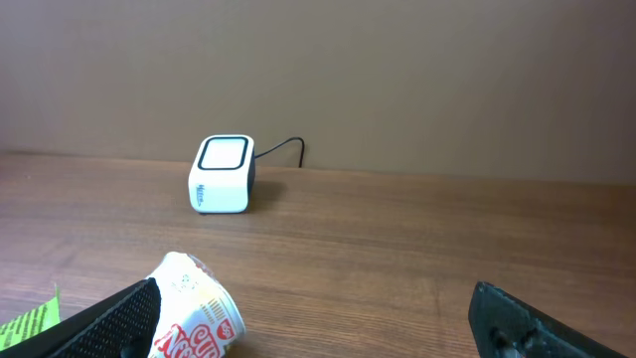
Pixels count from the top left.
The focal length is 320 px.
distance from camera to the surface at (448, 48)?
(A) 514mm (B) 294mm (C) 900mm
(A) 514mm
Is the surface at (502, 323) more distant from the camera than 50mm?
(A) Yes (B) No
(A) Yes
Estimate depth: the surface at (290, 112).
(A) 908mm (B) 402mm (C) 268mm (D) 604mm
(D) 604mm
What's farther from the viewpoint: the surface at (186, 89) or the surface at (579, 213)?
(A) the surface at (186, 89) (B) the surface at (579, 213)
(A) the surface at (186, 89)
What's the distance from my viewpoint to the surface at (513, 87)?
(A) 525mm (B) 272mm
(A) 525mm
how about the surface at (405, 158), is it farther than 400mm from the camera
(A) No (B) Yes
(B) Yes
